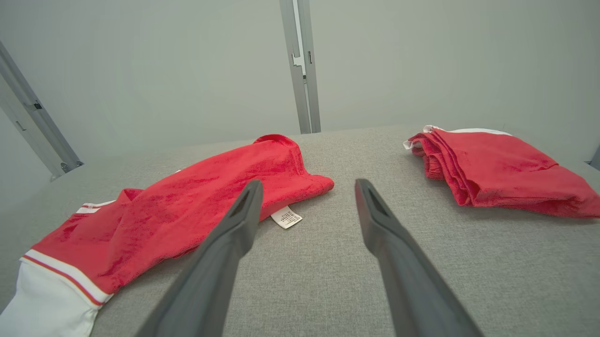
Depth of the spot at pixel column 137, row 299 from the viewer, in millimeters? Approximately 231 millimeters.
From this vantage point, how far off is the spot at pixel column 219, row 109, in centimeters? Approximately 81.3 centimeters.
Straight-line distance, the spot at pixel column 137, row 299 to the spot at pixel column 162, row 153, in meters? Approximately 0.377 meters.
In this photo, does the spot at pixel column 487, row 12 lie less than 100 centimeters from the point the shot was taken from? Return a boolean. True
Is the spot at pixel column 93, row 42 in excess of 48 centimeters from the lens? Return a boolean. True
